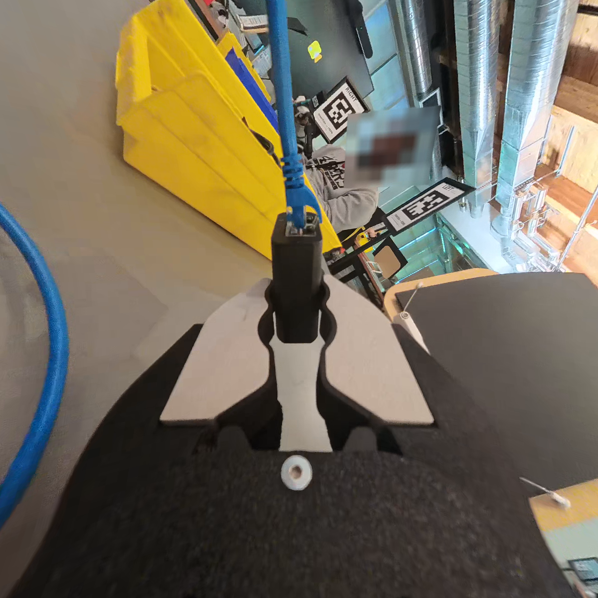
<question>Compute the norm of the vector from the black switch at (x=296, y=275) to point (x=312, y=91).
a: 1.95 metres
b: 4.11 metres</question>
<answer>b</answer>
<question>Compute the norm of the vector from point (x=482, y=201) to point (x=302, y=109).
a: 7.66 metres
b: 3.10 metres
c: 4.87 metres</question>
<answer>c</answer>
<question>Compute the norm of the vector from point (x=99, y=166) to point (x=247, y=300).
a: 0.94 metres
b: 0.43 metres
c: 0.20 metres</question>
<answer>c</answer>
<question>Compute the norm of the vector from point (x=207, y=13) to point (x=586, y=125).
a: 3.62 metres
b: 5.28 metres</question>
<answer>a</answer>
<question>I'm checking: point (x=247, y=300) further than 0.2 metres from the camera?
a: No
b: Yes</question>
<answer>a</answer>
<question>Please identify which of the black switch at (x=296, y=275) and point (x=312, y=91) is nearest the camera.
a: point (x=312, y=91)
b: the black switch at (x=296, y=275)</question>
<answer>b</answer>
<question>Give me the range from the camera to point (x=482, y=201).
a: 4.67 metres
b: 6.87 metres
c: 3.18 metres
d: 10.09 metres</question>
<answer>a</answer>
